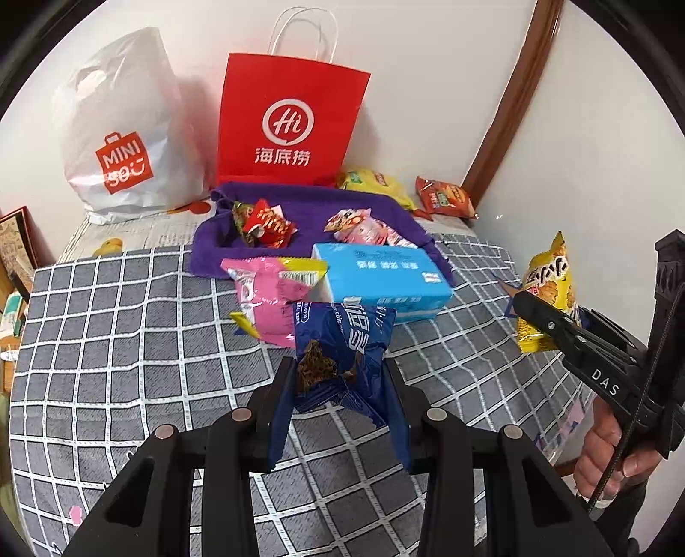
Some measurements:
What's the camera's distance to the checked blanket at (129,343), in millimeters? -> 202
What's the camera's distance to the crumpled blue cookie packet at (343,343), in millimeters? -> 113
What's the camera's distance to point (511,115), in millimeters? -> 473
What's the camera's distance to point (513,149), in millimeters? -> 533
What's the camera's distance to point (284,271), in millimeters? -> 247
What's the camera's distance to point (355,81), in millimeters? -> 318
